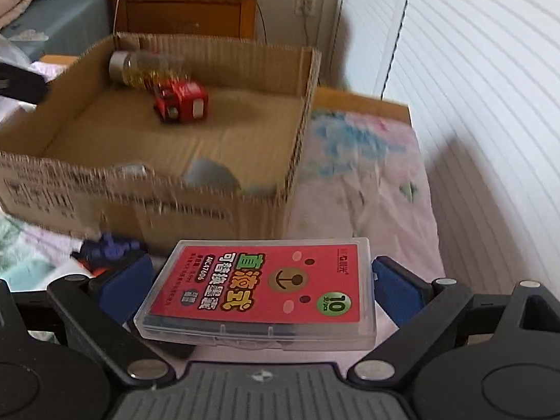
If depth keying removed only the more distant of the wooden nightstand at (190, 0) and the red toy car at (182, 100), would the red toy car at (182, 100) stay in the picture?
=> Yes.
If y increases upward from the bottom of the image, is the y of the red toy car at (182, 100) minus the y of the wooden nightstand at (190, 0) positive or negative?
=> Negative.
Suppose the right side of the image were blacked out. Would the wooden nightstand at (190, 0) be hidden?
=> No.
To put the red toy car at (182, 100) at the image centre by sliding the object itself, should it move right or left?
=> Right.
